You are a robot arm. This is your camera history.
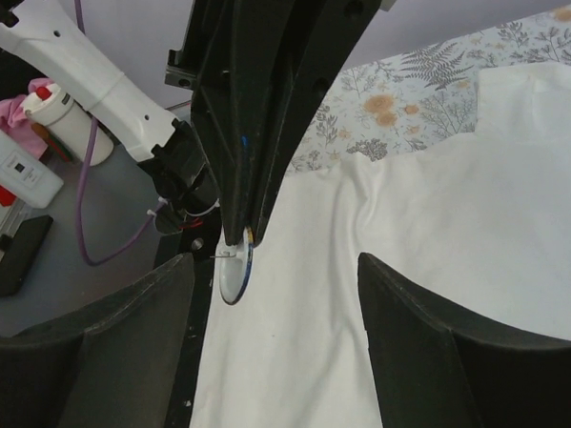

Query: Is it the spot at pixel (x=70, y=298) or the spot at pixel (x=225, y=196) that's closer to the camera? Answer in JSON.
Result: {"estimate": "spot at pixel (x=225, y=196)"}
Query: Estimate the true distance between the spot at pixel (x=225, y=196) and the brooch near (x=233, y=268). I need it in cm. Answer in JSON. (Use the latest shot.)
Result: {"estimate_cm": 3.5}
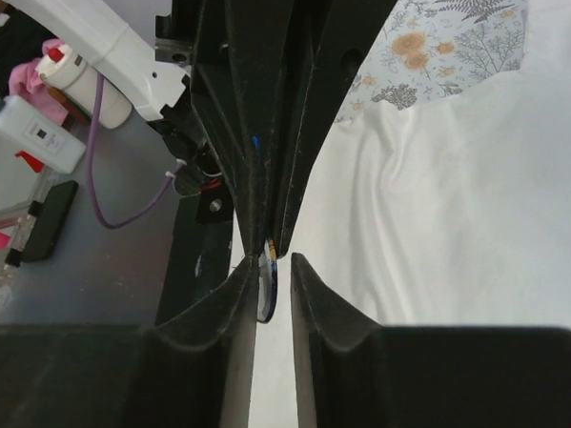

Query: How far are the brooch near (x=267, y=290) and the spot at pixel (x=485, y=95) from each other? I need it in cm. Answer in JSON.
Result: {"estimate_cm": 40.2}
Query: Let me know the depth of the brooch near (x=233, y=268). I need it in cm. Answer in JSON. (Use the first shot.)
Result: {"estimate_cm": 17.9}
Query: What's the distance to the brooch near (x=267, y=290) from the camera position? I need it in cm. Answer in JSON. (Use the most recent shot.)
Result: {"estimate_cm": 14.7}
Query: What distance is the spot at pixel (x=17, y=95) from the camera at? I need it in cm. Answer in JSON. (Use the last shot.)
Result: {"estimate_cm": 67.7}
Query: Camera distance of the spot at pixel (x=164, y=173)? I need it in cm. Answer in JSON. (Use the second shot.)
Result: {"estimate_cm": 63.1}
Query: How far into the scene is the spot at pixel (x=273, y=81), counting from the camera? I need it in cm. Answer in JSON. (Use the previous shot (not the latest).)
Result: {"estimate_cm": 16.2}
